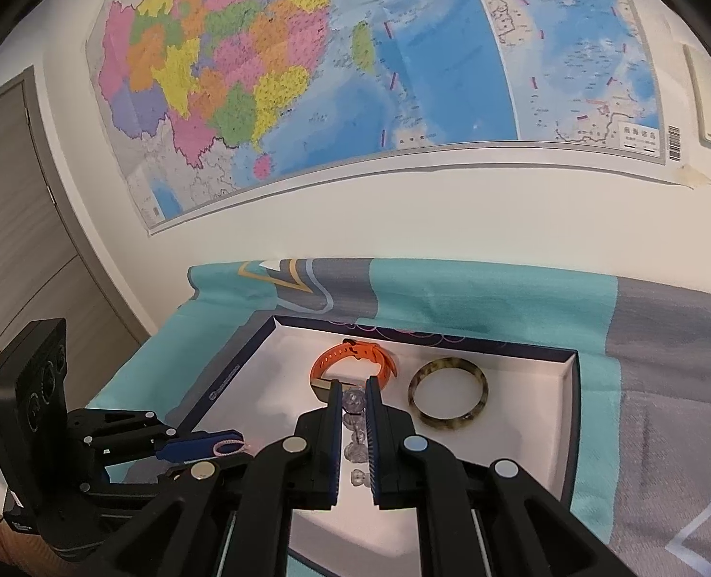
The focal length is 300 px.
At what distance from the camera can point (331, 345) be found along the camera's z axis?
28.5cm

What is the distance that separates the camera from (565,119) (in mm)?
152

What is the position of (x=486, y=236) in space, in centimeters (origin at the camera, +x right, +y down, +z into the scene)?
(11.9, -4.9, 24.9)

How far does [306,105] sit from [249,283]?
0.945 ft

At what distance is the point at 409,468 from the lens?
2.66 inches

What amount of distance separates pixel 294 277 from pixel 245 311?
99 mm

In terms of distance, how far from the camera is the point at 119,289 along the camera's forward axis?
107.4cm

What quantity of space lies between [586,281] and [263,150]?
1.183ft

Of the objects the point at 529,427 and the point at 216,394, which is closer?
the point at 529,427

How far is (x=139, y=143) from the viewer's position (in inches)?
16.24

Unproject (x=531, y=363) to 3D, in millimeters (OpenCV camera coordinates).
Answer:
(133, 53, 188)

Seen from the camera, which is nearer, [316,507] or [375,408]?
[316,507]

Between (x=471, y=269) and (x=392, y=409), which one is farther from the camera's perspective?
(x=471, y=269)

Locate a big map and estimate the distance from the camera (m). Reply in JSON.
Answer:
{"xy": [302, 79], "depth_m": 0.231}

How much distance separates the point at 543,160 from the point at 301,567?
339 millimetres

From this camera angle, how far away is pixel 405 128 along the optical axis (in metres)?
0.226

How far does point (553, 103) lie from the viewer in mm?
150

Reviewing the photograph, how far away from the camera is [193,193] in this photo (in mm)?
423
